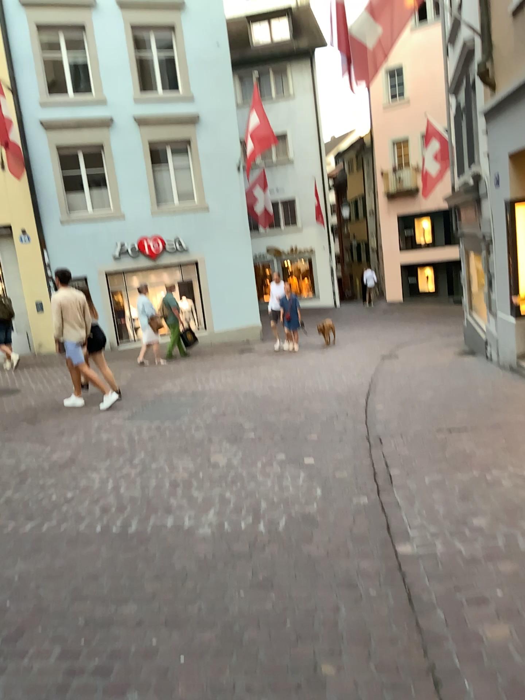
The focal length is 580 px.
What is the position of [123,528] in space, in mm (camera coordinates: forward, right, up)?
(3461, -822, -1102)

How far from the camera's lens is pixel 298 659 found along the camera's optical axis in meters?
2.18

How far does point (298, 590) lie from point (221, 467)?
192 cm

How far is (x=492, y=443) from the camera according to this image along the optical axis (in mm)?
4605

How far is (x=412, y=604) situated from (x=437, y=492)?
1.34 metres

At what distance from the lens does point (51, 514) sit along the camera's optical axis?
372 cm

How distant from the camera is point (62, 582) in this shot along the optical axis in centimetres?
286

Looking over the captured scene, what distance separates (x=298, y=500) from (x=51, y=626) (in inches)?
67.9

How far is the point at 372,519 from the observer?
11.2 feet

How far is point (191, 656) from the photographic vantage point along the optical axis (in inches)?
87.8

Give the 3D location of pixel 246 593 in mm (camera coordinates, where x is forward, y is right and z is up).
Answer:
(2670, -69, -1152)

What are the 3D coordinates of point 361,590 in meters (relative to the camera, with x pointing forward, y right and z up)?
(2.65, 0.45, -1.13)

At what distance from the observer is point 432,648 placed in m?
2.20

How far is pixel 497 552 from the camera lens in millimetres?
2871

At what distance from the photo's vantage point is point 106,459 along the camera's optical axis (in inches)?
190
